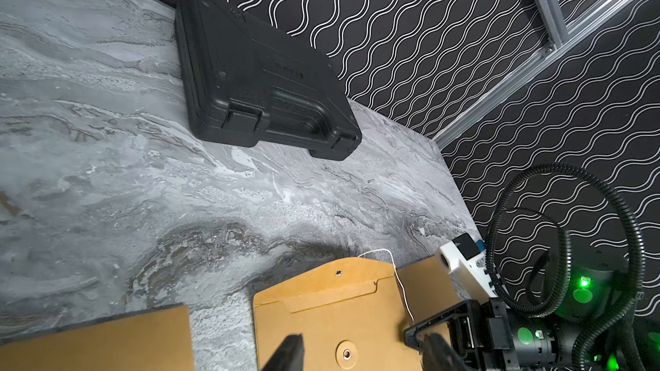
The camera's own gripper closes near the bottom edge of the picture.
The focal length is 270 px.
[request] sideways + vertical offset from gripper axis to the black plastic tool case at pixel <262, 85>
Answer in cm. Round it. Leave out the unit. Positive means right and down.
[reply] (-12, -6)
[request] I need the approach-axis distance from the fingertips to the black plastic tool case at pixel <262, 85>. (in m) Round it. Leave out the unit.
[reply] 0.27
